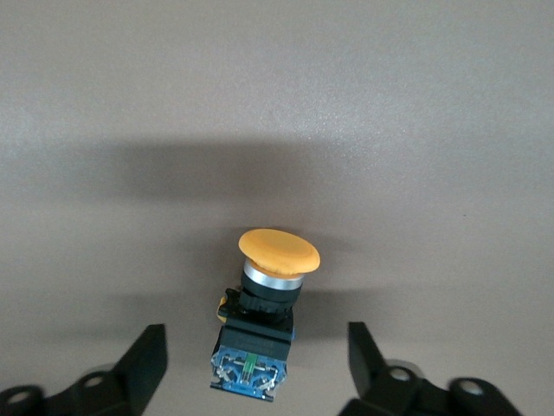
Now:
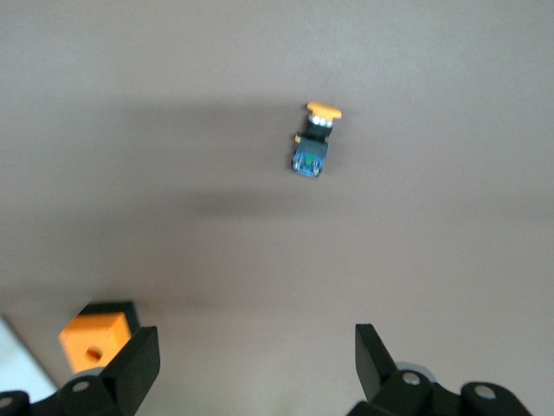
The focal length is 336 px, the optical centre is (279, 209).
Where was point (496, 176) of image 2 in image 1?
out of view
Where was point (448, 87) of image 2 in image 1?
[537, 190]
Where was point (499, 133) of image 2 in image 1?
out of view
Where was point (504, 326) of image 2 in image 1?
out of view
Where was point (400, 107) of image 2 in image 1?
[440, 230]
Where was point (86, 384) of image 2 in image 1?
on the gripper
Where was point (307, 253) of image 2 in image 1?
out of view
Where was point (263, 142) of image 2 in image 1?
[157, 308]
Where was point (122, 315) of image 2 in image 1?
out of view
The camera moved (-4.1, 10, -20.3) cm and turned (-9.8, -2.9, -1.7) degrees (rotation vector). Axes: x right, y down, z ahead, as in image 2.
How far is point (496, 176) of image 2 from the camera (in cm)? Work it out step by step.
Match in image 1: out of view, so can't triangulate
Estimated depth: about 40.1 cm
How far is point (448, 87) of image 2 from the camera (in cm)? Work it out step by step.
Match in image 1: (537, 190)
Lens distortion: small
Corrected for the turn = (537, 190) rotated by (9.8, 2.9, 1.7) degrees = (573, 138)
Shift in x = 573 - 448 = 125 px
Pixels from centre = 573 - 279 = 294 px
Depth = (focal length * move right - pixels from centre * move ahead) / shift = (336 * (-4.1) - 294 * (-20.3)) / 125 = (-1377.6 - (-5968.2)) / 125 = 4590.6 / 125 = 36.7 cm
